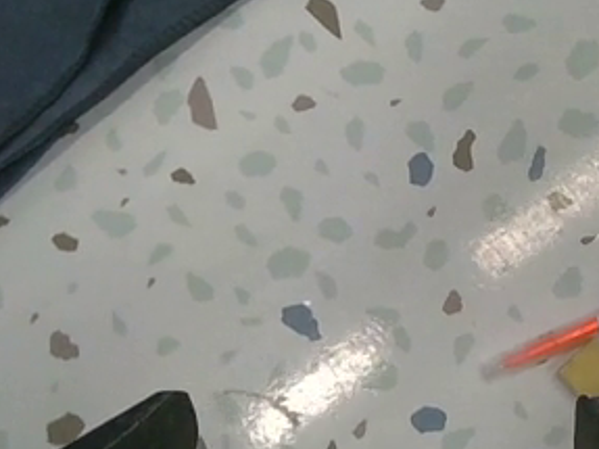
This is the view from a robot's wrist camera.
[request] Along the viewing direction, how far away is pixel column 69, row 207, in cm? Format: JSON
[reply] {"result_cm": 42}
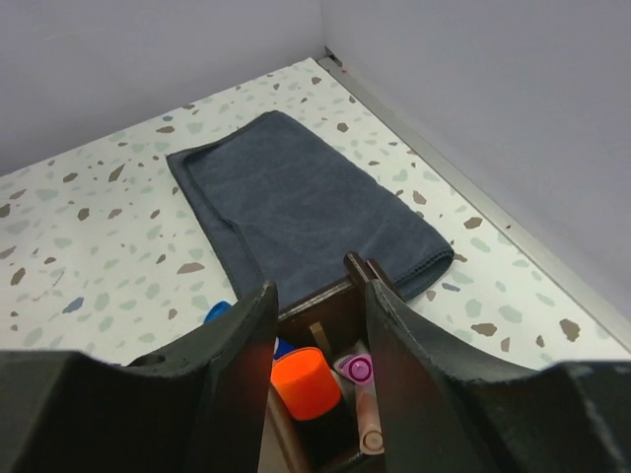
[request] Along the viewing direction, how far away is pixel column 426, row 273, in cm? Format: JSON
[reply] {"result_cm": 35}
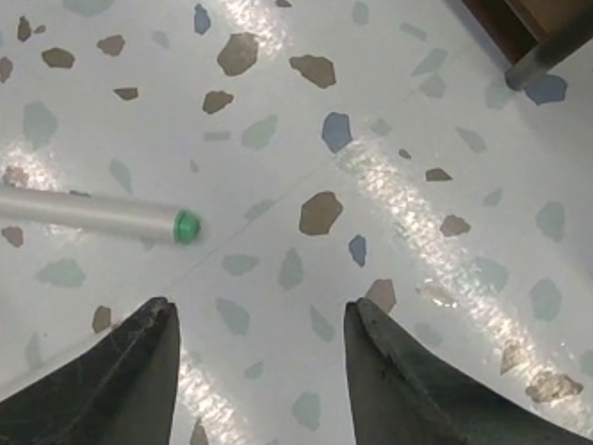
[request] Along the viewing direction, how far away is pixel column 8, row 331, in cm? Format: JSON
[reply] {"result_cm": 28}
